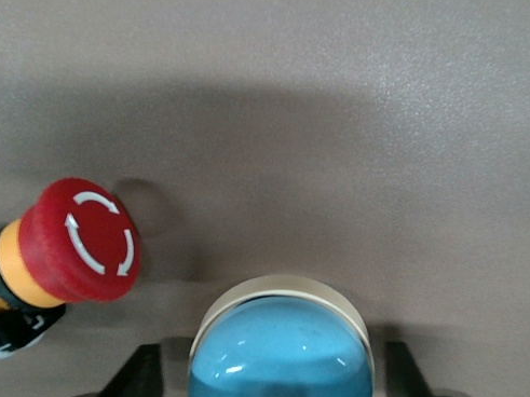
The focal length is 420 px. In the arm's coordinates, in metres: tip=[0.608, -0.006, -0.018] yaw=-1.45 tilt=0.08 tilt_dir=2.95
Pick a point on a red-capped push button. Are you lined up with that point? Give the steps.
Red-capped push button: pixel (77, 243)
Where the gripper would land: (272, 354)
Offset right in the image: about -0.050 m
Offset up in the image: about 0.057 m
Image right, in the arm's axes = (cos(yaw), sin(yaw)) = (cos(-1.45), sin(-1.45)) = (0.121, -0.993)
Image up, in the arm's axes = (-sin(yaw), cos(yaw)) = (0.993, 0.121)
Move = offset right * image right + offset up * image up = -0.050 * (0.121, -0.993) + 0.057 * (0.993, 0.121) = (0.051, 0.057) m
New position = tip + move = (0.608, -0.006) + (0.051, 0.057) = (0.659, 0.051) m
Length of the move = sqrt(0.051^2 + 0.057^2) = 0.076 m
Lined up (within 0.02 m)? 0.076 >= 0.02, so no
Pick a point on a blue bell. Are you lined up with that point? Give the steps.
Blue bell: pixel (283, 372)
Where the gripper would land: (272, 354)
Offset right in the image: about 0.006 m
Offset up in the image: about 0.019 m, ignoring height (the point only appears below the landing spot because of the viewpoint)
Image right, in the arm's axes = (cos(yaw), sin(yaw)) = (cos(-1.45), sin(-1.45)) = (0.121, -0.993)
Image up, in the arm's axes = (-sin(yaw), cos(yaw)) = (0.993, 0.121)
Move = offset right * image right + offset up * image up = 0.006 * (0.121, -0.993) + 0.019 * (0.993, 0.121) = (0.020, -0.004) m
New position = tip + move = (0.608, -0.006) + (0.020, -0.004) = (0.628, -0.010) m
Length of the move = sqrt(0.020^2 + (-0.004)^2) = 0.02040 m
Lined up (within 0.02 m)? 0.02040 >= 0.02, so no
